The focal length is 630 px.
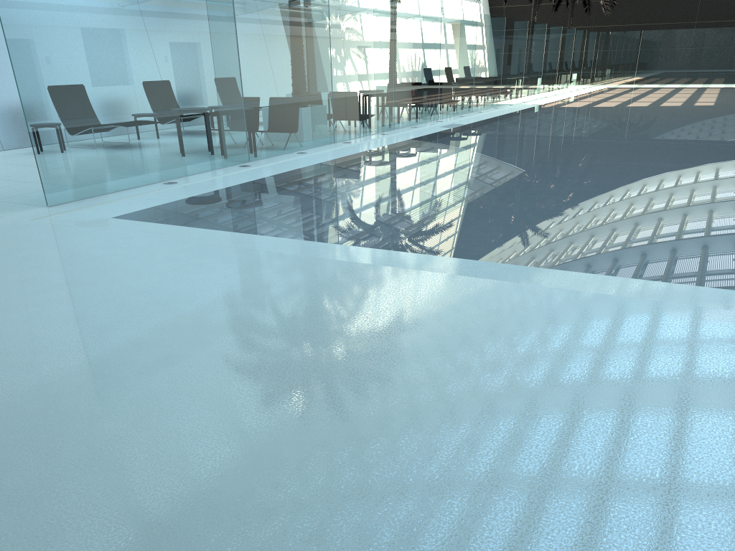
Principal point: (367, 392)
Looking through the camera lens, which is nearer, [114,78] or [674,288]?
[674,288]

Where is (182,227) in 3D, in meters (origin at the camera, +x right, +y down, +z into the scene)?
(-1.92, -1.71, 6.51)

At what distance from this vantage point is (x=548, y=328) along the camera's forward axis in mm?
3780

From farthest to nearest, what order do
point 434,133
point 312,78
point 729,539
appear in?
point 434,133 → point 312,78 → point 729,539

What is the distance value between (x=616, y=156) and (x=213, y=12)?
6.77 meters

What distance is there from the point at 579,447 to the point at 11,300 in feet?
13.1

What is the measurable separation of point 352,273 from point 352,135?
9.57m

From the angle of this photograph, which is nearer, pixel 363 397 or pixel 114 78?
pixel 363 397

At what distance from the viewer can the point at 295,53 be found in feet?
36.1

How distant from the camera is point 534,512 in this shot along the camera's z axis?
88.7 inches

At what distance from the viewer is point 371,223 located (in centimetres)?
654

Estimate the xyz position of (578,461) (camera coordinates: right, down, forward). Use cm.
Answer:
(85, 28, 253)

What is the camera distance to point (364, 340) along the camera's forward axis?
12.1ft

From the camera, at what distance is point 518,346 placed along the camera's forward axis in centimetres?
356

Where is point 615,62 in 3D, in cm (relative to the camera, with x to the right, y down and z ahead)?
(1382, -1835, 3487)

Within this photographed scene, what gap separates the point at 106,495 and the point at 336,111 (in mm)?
11777

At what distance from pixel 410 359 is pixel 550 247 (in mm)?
2764

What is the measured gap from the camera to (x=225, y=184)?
346 inches

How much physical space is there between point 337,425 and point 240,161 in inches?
341

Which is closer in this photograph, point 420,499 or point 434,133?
point 420,499

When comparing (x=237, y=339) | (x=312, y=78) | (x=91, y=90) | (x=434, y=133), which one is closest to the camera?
(x=237, y=339)

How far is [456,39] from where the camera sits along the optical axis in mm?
17173

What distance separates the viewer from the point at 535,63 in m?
24.5
